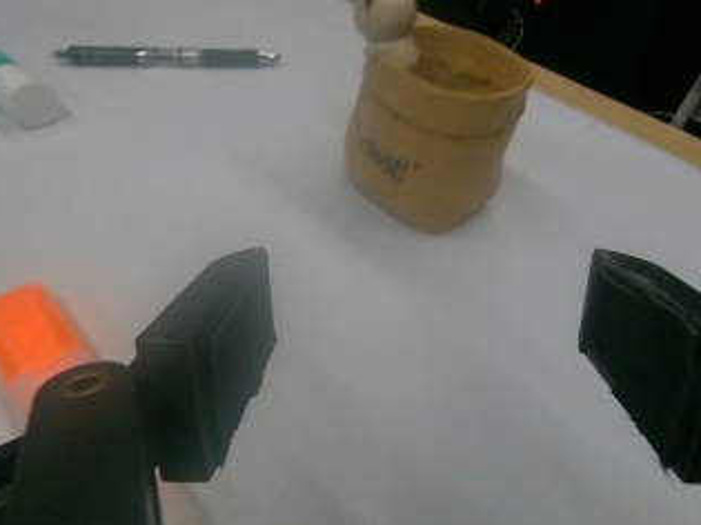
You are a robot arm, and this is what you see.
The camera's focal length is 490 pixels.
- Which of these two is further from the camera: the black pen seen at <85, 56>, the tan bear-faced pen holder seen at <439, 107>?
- The black pen is the more distant one.
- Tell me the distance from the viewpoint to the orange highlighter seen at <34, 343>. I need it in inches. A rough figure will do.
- 6 in, roughly.
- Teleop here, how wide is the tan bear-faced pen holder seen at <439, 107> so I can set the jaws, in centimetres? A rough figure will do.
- I'd estimate 7 cm.
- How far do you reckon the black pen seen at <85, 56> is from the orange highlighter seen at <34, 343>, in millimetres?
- They're about 246 mm apart.
